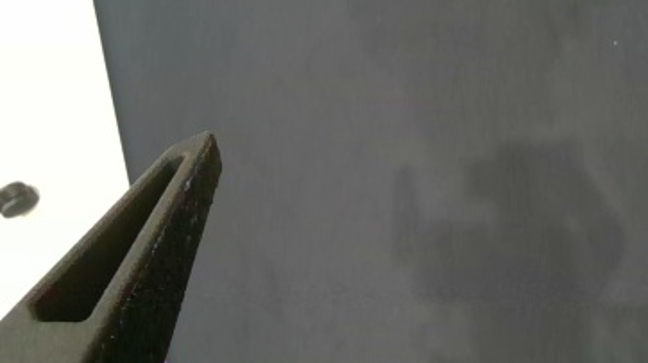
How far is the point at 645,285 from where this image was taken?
0.31 m

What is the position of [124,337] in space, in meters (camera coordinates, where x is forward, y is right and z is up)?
(0.083, -0.027, -0.021)

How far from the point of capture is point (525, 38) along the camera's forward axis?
314mm

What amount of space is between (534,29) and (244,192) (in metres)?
0.20

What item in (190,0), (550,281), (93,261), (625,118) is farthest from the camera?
(190,0)

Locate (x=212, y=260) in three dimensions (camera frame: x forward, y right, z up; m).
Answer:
(0.397, -0.072, -0.052)

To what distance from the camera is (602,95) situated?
0.995 ft

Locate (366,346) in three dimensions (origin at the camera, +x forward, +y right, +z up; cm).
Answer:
(36.7, 2.8, -10.4)

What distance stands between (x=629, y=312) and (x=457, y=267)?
0.327 ft

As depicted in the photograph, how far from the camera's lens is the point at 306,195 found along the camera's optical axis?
1.210 feet

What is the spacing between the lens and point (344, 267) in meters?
0.37

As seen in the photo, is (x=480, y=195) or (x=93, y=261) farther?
(x=480, y=195)

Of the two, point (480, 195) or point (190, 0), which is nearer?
point (480, 195)

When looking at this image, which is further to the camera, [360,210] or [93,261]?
[360,210]

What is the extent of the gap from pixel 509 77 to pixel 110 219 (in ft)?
0.89

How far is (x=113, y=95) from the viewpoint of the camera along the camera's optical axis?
406mm

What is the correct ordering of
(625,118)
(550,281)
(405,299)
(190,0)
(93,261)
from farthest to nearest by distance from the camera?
(190,0)
(405,299)
(550,281)
(625,118)
(93,261)

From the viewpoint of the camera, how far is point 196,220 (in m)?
0.11

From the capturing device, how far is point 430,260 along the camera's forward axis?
347 mm

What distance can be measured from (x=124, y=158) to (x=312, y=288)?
0.16 m

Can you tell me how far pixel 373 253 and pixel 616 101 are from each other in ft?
0.55

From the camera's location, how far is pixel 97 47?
15.95 inches

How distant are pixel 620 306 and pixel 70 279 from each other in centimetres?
30.8
